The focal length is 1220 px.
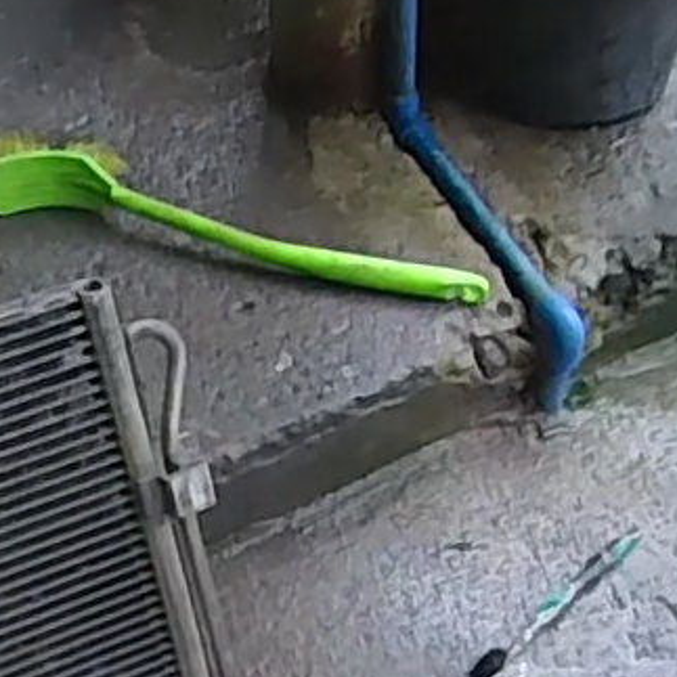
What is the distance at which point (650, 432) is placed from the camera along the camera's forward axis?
916 millimetres

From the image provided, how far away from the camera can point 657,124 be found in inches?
40.30

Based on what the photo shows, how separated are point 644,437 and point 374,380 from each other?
22.5cm

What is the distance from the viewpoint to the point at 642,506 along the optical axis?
34.05 inches

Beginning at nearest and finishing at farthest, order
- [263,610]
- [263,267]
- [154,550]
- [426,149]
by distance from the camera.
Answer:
[154,550], [263,610], [263,267], [426,149]

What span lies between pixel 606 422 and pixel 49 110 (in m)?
0.523

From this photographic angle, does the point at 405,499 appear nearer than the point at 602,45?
Yes

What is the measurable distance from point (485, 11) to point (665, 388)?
32.2cm

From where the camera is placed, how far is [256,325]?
849 mm

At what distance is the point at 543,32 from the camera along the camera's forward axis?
3.131 feet

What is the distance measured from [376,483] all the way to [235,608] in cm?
14.8

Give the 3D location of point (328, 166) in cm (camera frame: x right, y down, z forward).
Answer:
(-0.9, -13.6, 98.0)

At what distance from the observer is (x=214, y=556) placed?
0.817 metres

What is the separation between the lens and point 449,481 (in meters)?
0.879

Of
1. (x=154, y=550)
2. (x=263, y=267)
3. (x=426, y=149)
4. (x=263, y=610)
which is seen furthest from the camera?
(x=426, y=149)

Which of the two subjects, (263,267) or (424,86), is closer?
(263,267)

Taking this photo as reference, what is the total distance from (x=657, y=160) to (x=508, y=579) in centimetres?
37.4

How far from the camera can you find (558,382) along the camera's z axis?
88.5 cm

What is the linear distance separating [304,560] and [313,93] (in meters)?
0.396

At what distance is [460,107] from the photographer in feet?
3.372

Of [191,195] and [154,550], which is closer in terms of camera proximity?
[154,550]

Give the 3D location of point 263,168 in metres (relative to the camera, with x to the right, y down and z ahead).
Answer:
(-0.061, -0.135, 0.981)

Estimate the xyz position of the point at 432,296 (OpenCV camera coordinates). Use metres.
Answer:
(0.066, -0.029, 0.871)
